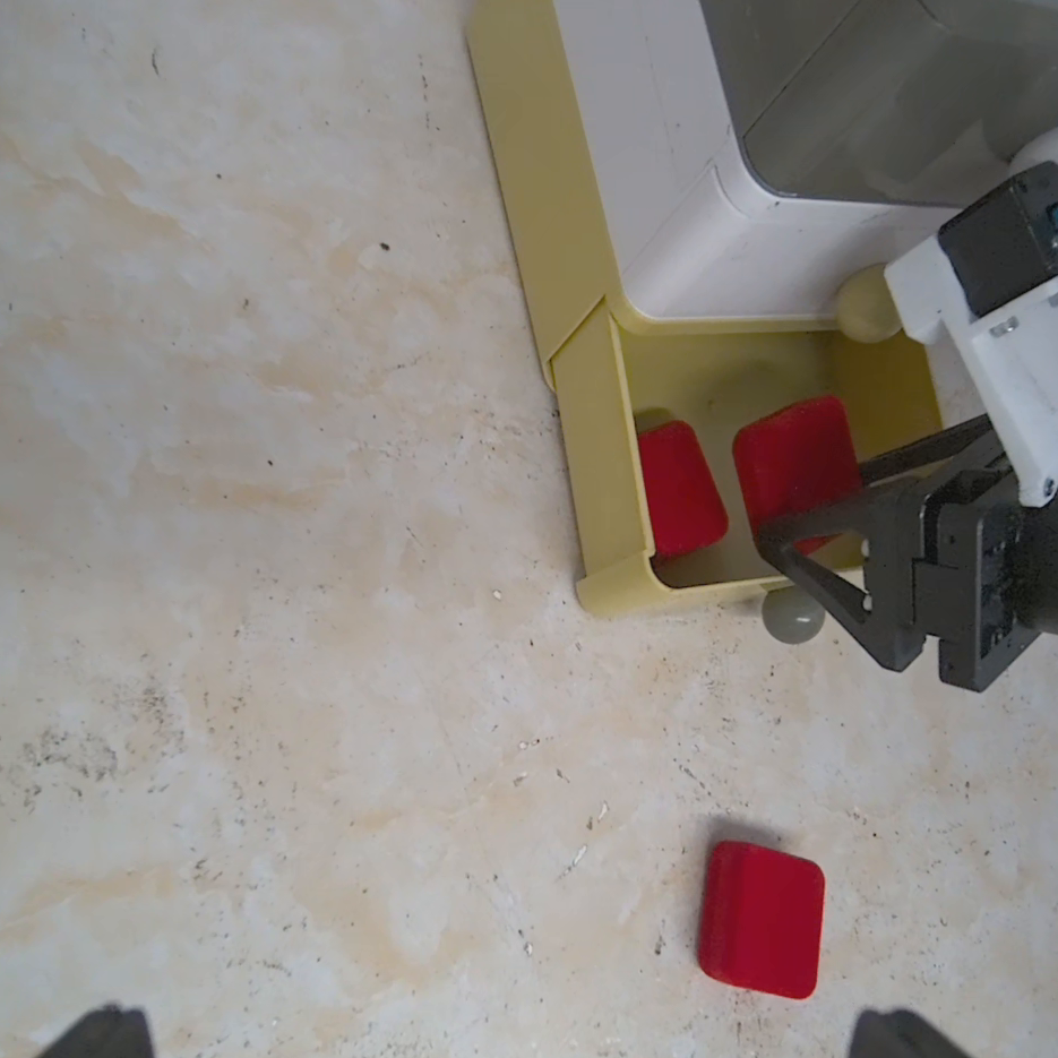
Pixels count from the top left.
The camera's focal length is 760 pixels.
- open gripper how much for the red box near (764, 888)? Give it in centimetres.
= 5.5
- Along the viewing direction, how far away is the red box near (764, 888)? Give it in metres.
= 0.340
